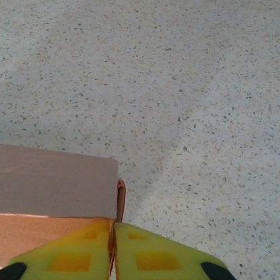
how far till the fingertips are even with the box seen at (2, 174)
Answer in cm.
About 1.8 cm.
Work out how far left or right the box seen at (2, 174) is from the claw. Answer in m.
Left 0.044 m.
